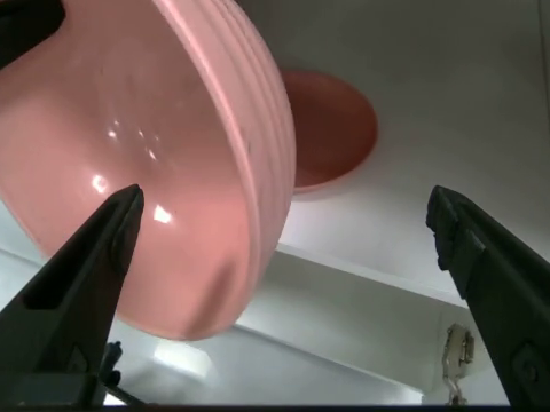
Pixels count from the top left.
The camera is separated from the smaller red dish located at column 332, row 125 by 36.4 cm.
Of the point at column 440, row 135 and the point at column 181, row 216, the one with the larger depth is the point at column 440, row 135.
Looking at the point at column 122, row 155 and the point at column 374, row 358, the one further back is the point at column 374, row 358.
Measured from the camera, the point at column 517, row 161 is 33.7 cm away.
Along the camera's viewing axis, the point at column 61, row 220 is 17.1 cm out.
